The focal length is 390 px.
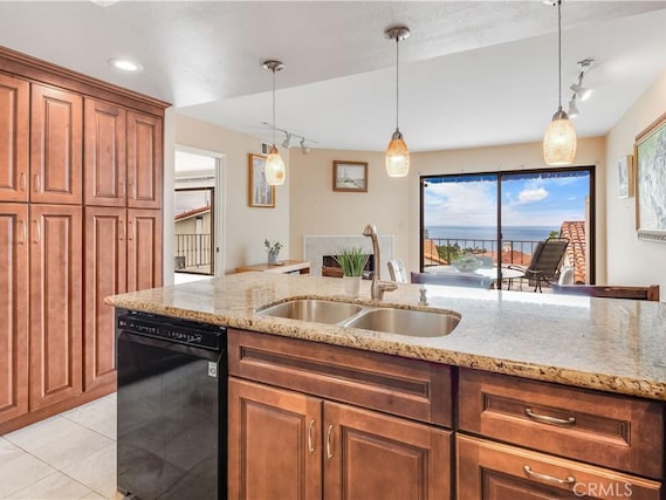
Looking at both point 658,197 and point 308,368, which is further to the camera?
point 658,197

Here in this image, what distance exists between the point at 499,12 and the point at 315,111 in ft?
8.13

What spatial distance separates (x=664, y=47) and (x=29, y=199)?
404 centimetres

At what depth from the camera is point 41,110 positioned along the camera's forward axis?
231cm

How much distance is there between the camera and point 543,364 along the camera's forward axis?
943 millimetres

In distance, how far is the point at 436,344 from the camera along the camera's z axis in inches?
42.8

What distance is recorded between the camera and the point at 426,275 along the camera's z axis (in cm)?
320

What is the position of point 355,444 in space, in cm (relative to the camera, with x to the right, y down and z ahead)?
(7, 61, 121)

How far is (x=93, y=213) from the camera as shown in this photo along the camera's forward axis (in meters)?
2.60

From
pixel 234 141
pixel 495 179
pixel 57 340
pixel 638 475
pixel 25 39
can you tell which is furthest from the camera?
pixel 495 179

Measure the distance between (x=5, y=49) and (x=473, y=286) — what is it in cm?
325

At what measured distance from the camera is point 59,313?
2.45 meters

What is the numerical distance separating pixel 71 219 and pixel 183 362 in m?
1.59

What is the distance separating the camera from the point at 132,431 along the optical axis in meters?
1.69

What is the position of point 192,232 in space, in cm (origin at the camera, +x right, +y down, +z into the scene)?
(-315, -39, 872)

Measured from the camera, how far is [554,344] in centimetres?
110

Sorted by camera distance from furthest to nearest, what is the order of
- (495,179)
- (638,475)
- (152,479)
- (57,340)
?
1. (495,179)
2. (57,340)
3. (152,479)
4. (638,475)

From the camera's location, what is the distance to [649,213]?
318cm

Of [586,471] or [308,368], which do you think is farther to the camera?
[308,368]

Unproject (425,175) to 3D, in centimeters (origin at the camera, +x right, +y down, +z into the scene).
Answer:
(147, -119, 619)

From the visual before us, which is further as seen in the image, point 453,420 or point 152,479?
point 152,479

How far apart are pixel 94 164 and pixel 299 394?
2.22m

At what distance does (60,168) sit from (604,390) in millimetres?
2888
